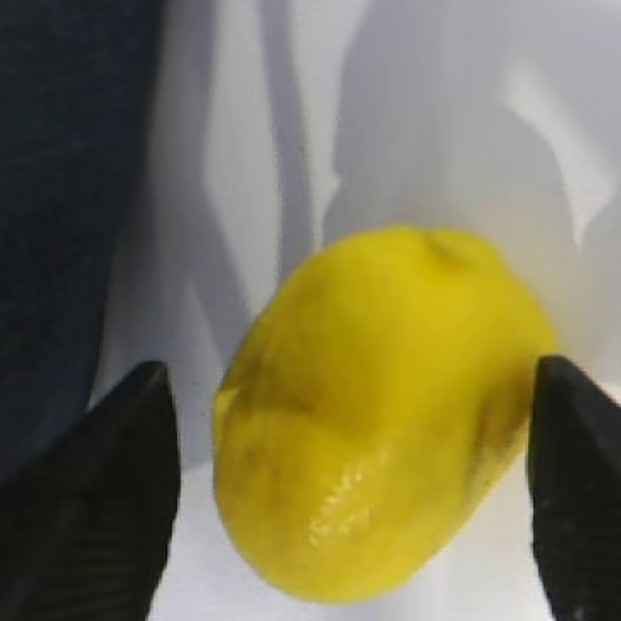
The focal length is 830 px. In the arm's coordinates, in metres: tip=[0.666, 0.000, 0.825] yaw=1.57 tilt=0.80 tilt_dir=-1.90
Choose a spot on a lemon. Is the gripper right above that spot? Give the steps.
Lemon: pixel (378, 409)
Spot straight below the gripper: (348, 415)
Offset right in the picture ≈ 0.004 m
Offset up in the picture ≈ 0.001 m
Picture right, in the arm's axes = (cos(yaw), sin(yaw)) = (cos(1.57), sin(1.57)) = (0.001, 1.000)
Picture up, in the arm's axes = (-sin(yaw), cos(yaw)) = (-1.000, 0.001)
Move = offset right × picture right + offset up × picture up = 0.004 × (0.001, 1.000) + 0.001 × (-1.000, 0.001) = (-0.001, 0.004) m
Goal = tip + move = (0.666, 0.000) + (-0.001, 0.004) = (0.665, 0.004) m
Distance to move = √((-0.001)² + 0.004²) = 0.004 m
Lined up (within 0.02 m)? 0.004 < 0.02, so yes
